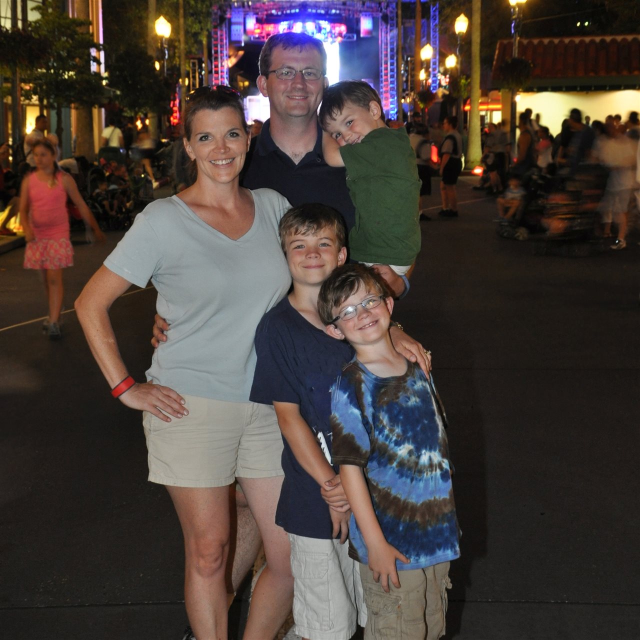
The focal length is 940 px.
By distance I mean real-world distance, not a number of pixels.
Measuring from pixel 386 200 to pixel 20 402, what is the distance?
471 centimetres

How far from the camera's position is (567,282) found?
40.1ft

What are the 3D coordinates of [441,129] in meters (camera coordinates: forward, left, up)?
(24.97, -3.21, 5.05)

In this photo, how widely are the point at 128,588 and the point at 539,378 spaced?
432 cm

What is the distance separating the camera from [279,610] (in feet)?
11.0

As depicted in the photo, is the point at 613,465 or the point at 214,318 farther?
the point at 613,465

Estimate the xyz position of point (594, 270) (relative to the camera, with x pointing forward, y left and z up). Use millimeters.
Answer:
(13258, -3866, 700)

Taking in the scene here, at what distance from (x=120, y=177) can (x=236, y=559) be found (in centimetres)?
1617

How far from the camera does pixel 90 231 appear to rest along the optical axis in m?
9.39

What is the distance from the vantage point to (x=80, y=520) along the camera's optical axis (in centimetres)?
502

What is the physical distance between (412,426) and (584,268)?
11.2 meters

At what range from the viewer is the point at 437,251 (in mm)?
15125

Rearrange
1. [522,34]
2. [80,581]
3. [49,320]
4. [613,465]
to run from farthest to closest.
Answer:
[522,34] > [49,320] > [613,465] > [80,581]

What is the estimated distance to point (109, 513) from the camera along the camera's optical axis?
5.10 m

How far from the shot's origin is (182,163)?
11.7 ft

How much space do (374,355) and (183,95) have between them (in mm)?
52043

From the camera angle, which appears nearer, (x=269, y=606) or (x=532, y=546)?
(x=269, y=606)

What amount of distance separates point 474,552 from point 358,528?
1.89 metres

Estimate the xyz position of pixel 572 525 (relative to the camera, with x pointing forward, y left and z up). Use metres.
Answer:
(4.88, -1.31, -1.06)

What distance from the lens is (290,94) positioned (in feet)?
12.1

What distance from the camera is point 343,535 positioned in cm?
305

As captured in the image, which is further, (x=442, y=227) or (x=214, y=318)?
(x=442, y=227)

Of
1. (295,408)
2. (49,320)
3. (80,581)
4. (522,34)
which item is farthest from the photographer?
(522,34)
